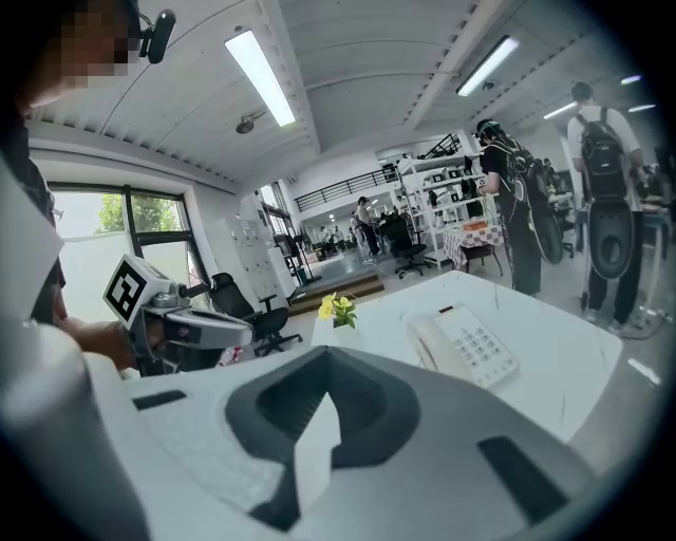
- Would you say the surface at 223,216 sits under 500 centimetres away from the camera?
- Yes
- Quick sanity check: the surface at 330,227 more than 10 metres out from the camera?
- No
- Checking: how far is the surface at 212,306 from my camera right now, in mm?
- About 2108 millimetres
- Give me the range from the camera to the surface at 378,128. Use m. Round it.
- About 2.39 metres
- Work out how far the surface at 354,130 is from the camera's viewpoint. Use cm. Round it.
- About 235 centimetres
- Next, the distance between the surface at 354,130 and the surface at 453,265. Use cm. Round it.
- About 291 centimetres
